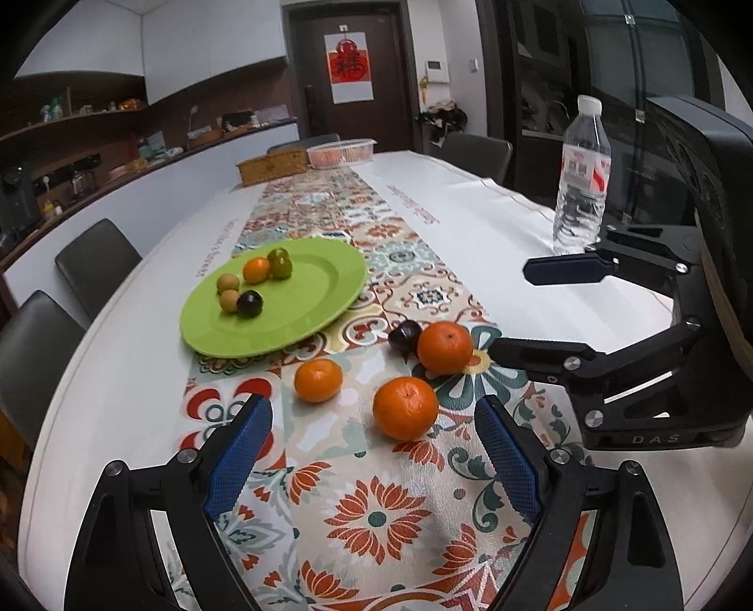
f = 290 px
**Question:** What's the small orange's width? Measure in cm. Reply in plain English.
**Answer:** Measured across, the small orange comes to 3cm.

**Question:** Estimate, in the real 3D scene, the distance from the patterned runner at (377,517) to the table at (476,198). Measure in cm. Reply in plain English.
**Answer:** From the patterned runner to the table it is 57cm.

**Question:** In this image, which is closer: the green plate or the small orange? Reply in plain English.
**Answer:** In the depth comparison of the green plate and the small orange, the closer one is the small orange.

**Question:** closer one? the patterned runner / the table
Reply in plain English.
**Answer:** Of the table and the patterned runner, the one nearer the lens is the patterned runner.

